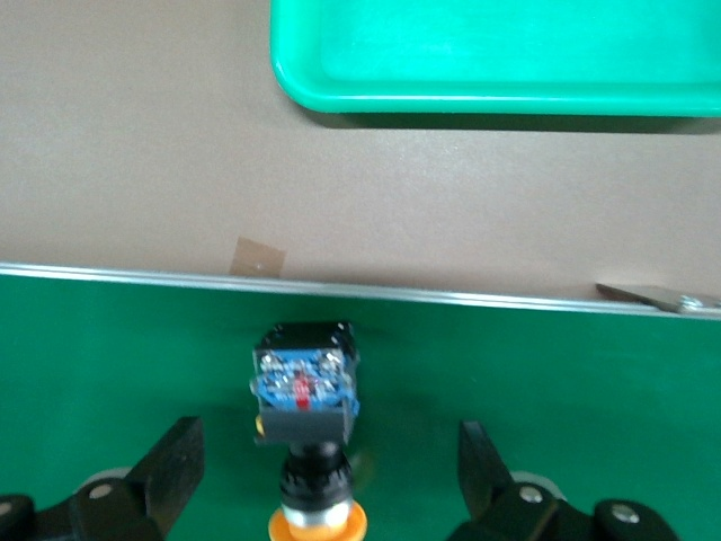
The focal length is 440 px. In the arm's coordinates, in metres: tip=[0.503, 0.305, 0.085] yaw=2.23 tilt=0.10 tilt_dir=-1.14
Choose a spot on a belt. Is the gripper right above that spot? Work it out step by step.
Belt: pixel (541, 383)
Spot straight below the gripper: (334, 431)
Error right in the image ≈ 0.082 m
Error up in the image ≈ 0.013 m
Image right, in the arm's axes = (cos(yaw), sin(yaw)) = (cos(2.23), sin(2.23)) = (-0.612, 0.790)
Image up, in the arm's axes = (-sin(yaw), cos(yaw)) = (-0.790, -0.612)
Move = error right * image right + error up * image up = 0.082 * (-0.612, 0.790) + 0.013 * (-0.790, -0.612) = (-0.060, 0.057) m
New position = tip + move = (0.503, 0.305) + (-0.060, 0.057) = (0.443, 0.362) m
Length of the move = sqrt((-0.060)^2 + 0.057^2) = 0.083 m
Lined up (within 0.02 m)? 0.083 >= 0.02, so no
